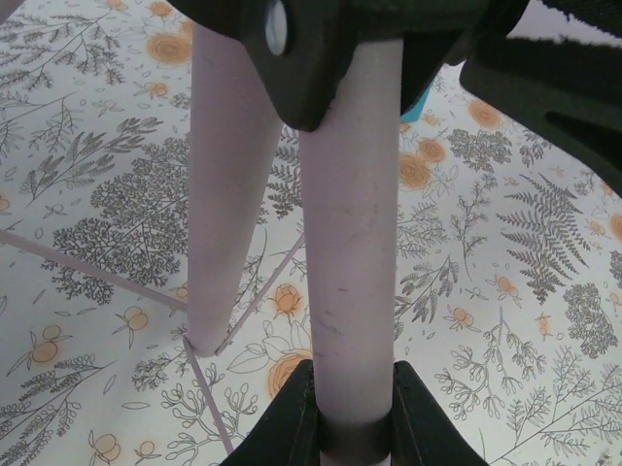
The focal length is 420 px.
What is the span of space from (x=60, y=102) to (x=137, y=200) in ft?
0.334

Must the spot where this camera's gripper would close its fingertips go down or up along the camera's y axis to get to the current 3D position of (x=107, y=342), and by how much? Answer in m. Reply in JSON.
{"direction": "down", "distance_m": 0.029}

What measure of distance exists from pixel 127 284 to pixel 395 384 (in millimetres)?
235

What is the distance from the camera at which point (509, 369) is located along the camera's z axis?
304mm

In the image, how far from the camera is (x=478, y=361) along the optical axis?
30.1 centimetres

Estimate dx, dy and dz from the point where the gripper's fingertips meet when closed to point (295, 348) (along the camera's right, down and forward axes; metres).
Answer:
(-0.020, 0.040, 0.180)

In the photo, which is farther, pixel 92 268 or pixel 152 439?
pixel 92 268

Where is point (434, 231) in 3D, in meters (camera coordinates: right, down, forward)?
(0.106, -0.001, 0.352)

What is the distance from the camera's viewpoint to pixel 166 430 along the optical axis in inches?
9.27

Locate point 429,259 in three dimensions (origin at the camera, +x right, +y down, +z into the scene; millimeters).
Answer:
(96, 22, 336)

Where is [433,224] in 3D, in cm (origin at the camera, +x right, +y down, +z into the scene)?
(10.6, -0.7, 35.5)

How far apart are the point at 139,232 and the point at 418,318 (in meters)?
0.204

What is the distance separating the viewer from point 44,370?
23.7 cm

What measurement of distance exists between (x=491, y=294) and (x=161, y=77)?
328 mm

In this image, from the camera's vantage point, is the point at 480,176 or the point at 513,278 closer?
the point at 513,278

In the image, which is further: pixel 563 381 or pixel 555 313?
pixel 555 313

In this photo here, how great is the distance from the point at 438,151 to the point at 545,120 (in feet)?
1.150

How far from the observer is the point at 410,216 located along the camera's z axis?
0.354 metres

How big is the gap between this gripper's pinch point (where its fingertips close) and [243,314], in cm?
19.1

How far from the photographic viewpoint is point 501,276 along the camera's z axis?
1.135ft

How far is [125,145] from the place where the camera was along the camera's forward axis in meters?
0.321

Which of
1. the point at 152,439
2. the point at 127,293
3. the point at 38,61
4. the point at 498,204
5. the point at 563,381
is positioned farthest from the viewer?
the point at 498,204

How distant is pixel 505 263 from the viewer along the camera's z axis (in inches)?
13.92

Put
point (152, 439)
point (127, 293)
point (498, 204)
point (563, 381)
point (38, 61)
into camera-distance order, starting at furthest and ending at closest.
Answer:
point (498, 204) > point (38, 61) > point (563, 381) > point (127, 293) > point (152, 439)

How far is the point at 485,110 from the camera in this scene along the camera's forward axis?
45.8cm

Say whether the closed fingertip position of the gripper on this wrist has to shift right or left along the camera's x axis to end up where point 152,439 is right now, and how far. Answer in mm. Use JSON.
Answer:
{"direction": "left", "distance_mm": 95}

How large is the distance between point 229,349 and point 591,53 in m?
0.248
